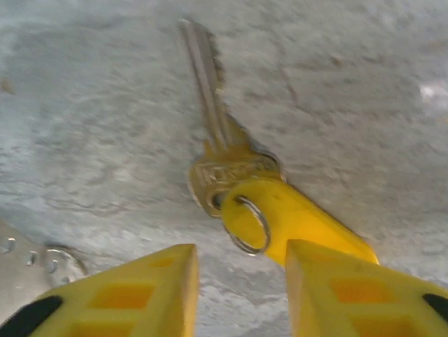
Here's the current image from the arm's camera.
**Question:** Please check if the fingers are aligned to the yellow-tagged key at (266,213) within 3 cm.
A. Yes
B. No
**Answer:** A.

